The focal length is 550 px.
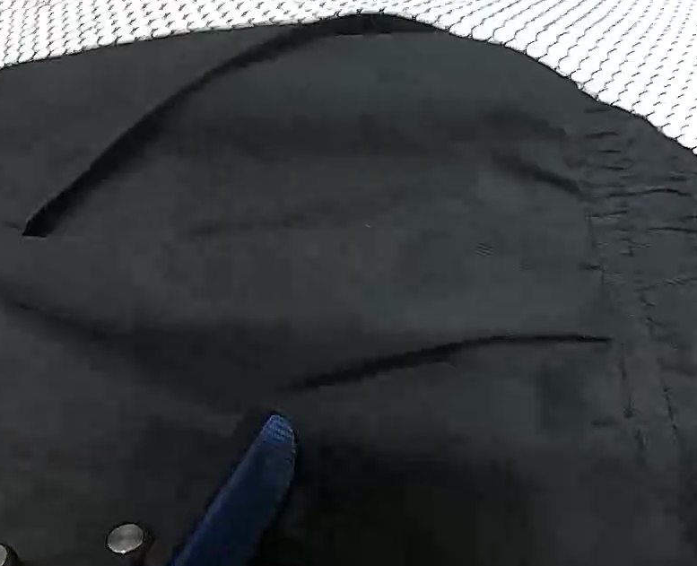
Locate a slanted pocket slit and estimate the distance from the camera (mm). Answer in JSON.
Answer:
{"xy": [152, 139], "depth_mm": 161}

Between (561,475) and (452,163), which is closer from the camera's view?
(561,475)

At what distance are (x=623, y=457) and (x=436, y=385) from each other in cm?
4.4

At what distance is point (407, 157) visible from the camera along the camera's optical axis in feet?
0.504

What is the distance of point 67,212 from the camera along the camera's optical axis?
15.3 centimetres

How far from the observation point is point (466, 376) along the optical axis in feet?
0.386

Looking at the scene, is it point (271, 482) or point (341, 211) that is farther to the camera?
point (341, 211)

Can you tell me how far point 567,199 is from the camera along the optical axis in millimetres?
144

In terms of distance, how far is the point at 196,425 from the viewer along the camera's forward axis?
117 millimetres

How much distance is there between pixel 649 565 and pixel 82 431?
0.415ft

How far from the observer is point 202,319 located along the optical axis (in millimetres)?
126

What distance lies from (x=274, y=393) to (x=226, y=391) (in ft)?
0.037

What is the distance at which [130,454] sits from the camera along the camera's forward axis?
11.4cm

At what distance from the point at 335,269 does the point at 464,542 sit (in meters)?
0.069

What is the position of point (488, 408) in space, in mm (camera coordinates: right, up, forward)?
(29, -27, 113)

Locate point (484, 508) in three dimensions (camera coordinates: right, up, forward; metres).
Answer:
(0.025, -0.045, 0.101)

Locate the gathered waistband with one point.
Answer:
(663, 265)

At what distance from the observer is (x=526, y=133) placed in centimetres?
15.5
